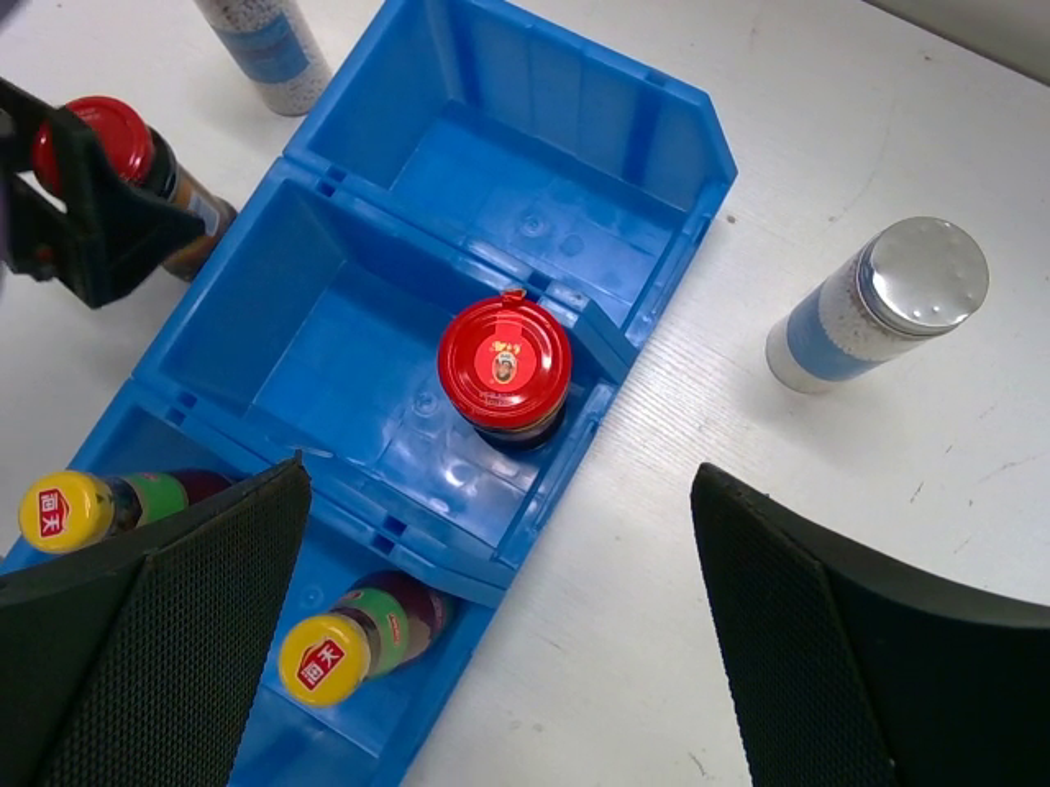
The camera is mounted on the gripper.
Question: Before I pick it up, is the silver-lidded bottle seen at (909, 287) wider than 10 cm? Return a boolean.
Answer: False

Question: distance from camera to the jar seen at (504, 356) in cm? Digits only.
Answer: 31.5

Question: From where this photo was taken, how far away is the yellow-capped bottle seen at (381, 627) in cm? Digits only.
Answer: 27.5

